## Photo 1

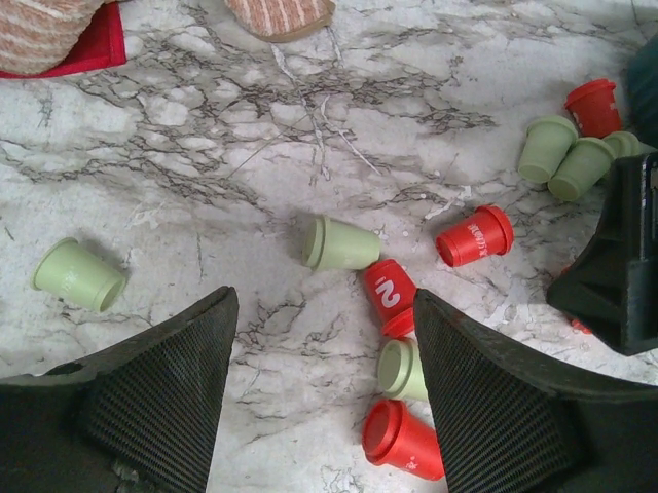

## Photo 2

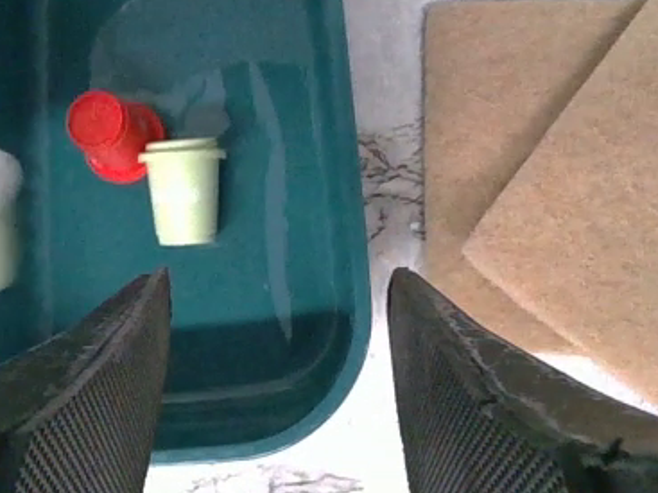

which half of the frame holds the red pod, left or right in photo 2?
Left.
